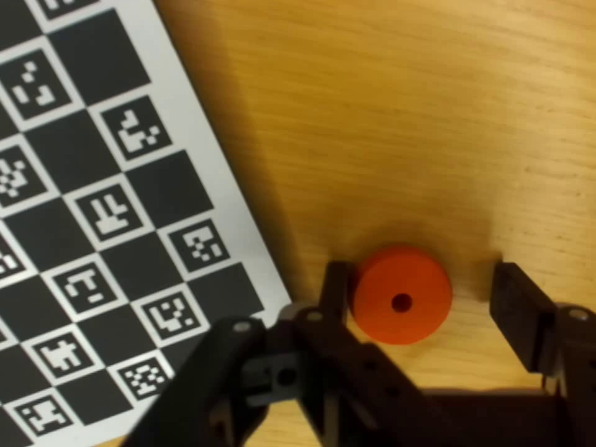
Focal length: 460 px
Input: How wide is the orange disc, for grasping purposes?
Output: About 35 mm.
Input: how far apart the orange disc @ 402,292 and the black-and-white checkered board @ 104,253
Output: They're about 100 mm apart.
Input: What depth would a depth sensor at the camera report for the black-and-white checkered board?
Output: Roughly 146 mm from the viewpoint.
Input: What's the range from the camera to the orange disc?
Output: 161 mm.
